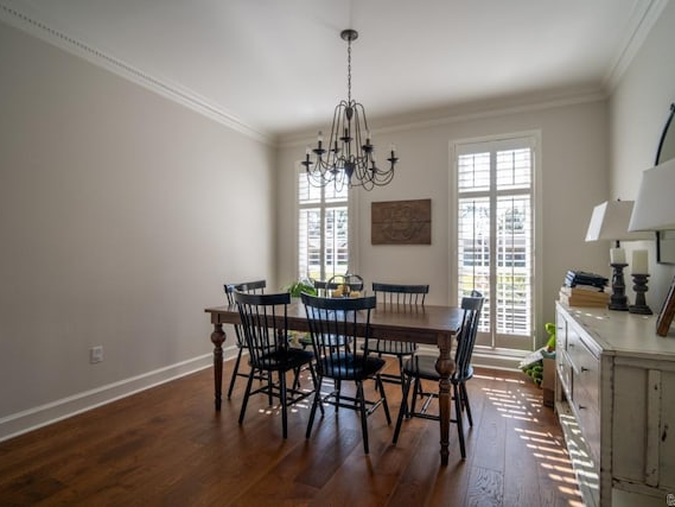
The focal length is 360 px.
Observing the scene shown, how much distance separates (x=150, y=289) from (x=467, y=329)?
110 inches

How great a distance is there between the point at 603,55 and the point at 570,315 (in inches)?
90.4

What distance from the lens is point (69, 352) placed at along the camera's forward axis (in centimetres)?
278

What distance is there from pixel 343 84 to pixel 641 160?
8.27 feet

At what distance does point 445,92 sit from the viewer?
139 inches

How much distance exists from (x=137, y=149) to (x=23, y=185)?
935mm

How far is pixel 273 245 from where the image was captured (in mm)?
5000

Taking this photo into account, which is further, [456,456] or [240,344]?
[240,344]

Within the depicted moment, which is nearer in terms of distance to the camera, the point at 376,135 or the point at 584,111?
the point at 584,111

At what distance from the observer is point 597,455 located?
4.52 ft

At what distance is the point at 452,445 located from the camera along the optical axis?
2.24m

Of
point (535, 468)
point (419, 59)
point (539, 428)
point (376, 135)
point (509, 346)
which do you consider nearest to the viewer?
point (535, 468)

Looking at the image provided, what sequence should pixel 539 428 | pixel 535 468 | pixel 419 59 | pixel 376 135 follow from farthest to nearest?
1. pixel 376 135
2. pixel 419 59
3. pixel 539 428
4. pixel 535 468

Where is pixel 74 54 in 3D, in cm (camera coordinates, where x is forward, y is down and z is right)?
(278, -151, -199)

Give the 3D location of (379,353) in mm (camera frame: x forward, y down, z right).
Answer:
(2911, 820, 347)

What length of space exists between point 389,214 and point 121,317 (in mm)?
2896

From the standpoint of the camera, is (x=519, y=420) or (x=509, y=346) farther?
(x=509, y=346)

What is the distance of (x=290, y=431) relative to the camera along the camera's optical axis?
2.47 meters

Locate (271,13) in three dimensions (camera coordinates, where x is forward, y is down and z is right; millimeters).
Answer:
(2434, -1626, -446)

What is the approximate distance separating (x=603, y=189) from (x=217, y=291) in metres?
4.13

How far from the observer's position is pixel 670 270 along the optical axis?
1.95 meters

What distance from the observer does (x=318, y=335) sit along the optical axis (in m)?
2.46

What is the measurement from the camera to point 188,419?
2.68 metres
